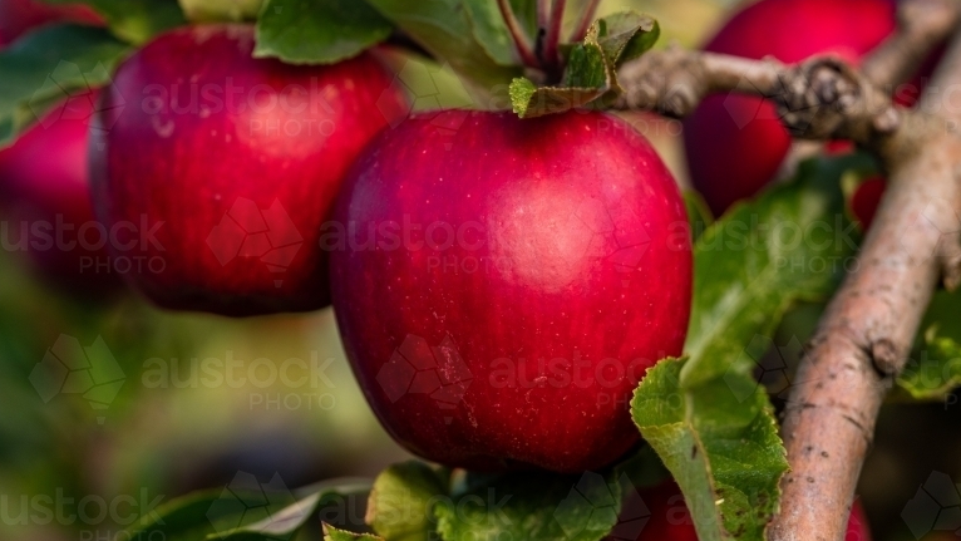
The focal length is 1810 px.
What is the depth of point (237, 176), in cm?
44.4
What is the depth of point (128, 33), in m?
0.497
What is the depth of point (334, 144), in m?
0.447
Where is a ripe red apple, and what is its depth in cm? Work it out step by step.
Location: (508, 284)
Opposite edges: (493, 467), (523, 121)
Size in pixels = sqrt((523 - 493)^2 + (467 - 121)^2) = 347 px
Physical size: about 7.5 cm
Depth = focal length * physical size / size in pixels = 1810 * 7.5 / 347 = 39.1 cm
